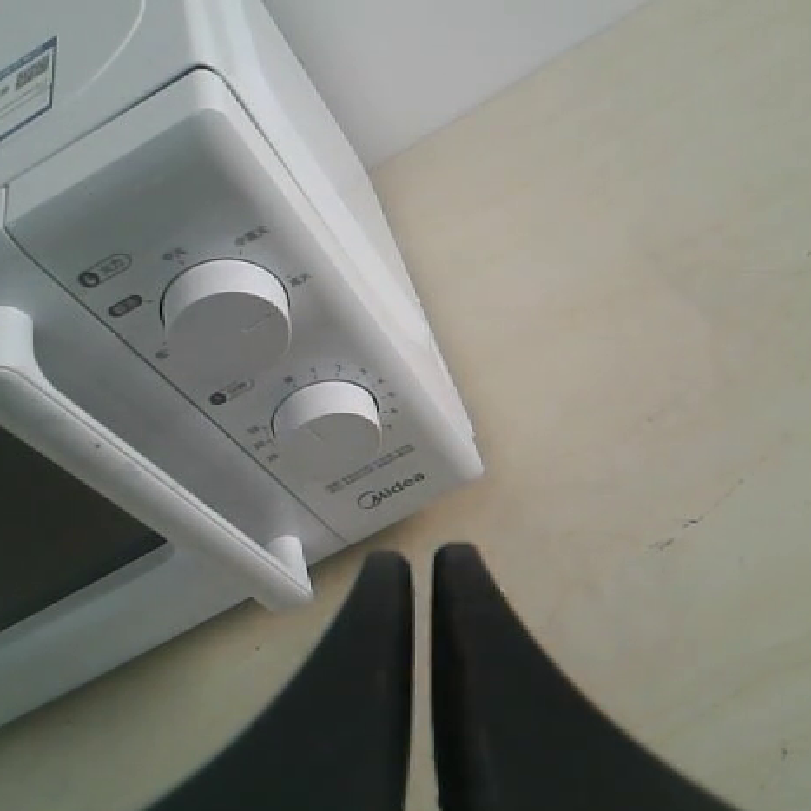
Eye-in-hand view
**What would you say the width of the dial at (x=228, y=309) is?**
4.3cm.

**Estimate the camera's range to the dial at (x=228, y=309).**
29.6cm.

